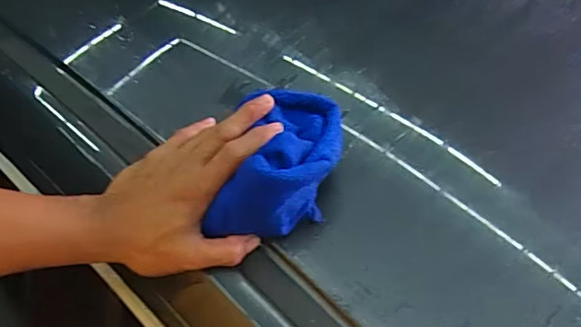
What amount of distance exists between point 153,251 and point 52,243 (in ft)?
0.25

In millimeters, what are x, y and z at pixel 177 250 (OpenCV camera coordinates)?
(-88, 67, 407)

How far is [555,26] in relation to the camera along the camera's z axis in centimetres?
58.6

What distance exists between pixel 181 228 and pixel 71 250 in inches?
3.40

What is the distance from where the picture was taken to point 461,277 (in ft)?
1.35

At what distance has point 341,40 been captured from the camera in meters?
1.66

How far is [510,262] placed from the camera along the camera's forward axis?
415mm

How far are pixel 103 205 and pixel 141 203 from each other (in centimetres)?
3.3

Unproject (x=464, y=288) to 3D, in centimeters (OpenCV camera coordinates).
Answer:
(13.4, 9.6, 40.9)

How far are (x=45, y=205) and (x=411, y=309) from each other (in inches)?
11.67

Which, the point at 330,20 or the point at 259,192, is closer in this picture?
the point at 259,192

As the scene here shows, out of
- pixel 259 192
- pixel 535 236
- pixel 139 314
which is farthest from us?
pixel 139 314

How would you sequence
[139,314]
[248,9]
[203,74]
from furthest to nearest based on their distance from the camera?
1. [248,9]
2. [203,74]
3. [139,314]

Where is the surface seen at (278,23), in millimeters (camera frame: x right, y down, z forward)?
(-41, -470, 1758)

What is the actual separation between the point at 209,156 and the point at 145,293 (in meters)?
0.14

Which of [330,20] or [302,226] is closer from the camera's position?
[302,226]

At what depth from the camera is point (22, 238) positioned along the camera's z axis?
0.39 meters

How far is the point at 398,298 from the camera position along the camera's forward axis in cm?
40.7

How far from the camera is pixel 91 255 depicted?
40.8cm

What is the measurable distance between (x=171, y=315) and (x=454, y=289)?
23.5cm

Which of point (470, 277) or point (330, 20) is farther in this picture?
point (330, 20)

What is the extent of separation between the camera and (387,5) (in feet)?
5.09

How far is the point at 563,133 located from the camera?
0.49m
